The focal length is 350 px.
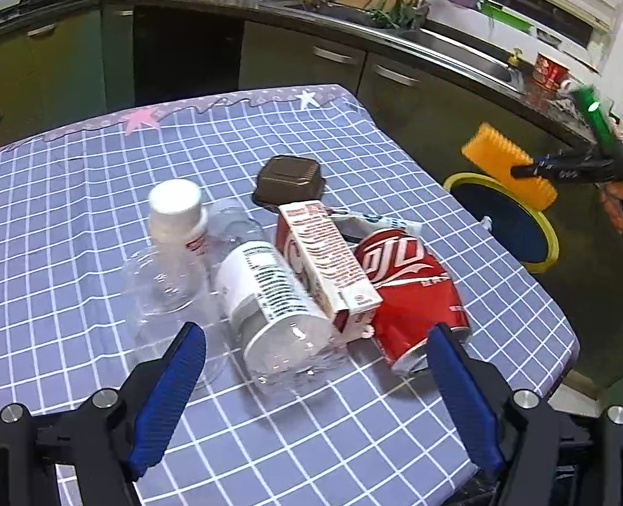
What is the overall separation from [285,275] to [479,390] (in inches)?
6.07

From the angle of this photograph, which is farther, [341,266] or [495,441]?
[341,266]

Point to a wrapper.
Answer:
(376, 222)

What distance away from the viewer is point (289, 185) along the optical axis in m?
0.341

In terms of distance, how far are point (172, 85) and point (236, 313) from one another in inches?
50.02

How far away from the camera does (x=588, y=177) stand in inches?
11.14

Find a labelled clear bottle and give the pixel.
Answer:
(270, 299)

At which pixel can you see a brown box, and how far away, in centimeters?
(290, 181), 34.2 centimeters

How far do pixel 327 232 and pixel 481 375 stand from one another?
200 mm

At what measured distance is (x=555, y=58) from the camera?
897 mm

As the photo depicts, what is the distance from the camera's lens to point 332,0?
1105 mm

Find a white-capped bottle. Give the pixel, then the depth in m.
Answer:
(175, 213), 0.221 m

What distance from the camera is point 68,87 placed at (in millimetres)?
1189

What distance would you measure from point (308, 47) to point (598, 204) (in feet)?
2.847

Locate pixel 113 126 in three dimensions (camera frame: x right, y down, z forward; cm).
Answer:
(-26.0, -16.2, 38.8)

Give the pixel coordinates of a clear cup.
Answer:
(164, 287)

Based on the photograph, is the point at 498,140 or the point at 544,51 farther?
the point at 544,51

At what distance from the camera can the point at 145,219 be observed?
0.320m

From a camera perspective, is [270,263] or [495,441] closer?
[495,441]

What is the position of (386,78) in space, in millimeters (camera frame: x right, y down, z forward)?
(187, -434, 788)

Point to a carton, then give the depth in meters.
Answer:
[330,265], 0.257 meters

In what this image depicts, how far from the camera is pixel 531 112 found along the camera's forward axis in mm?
641

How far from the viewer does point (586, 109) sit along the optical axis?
26.3cm
